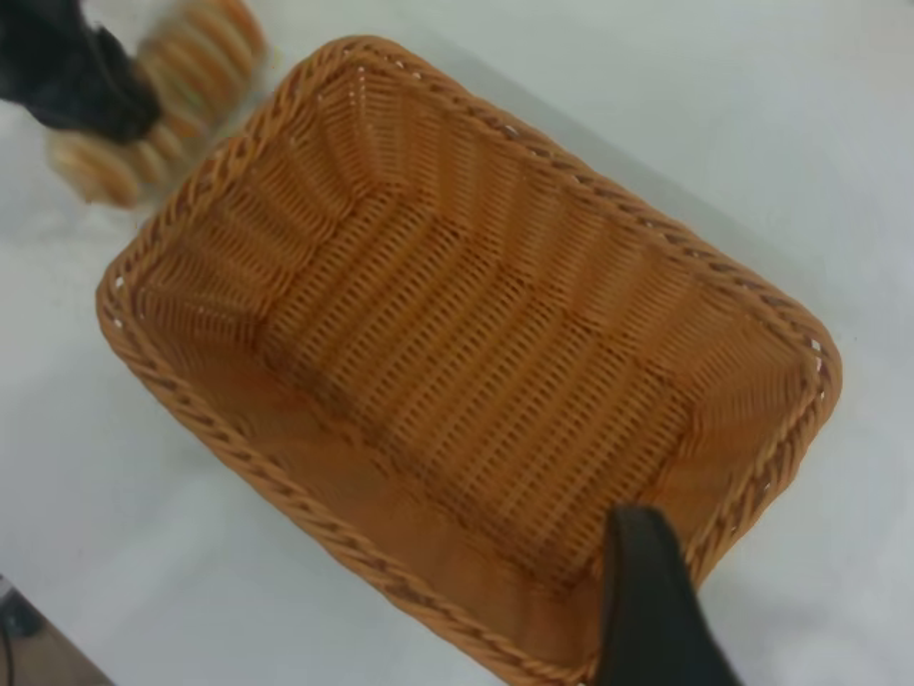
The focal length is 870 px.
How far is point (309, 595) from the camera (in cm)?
44.2
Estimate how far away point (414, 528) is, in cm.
40.0
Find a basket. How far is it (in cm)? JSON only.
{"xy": [443, 339], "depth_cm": 46.2}
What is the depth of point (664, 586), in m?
0.100
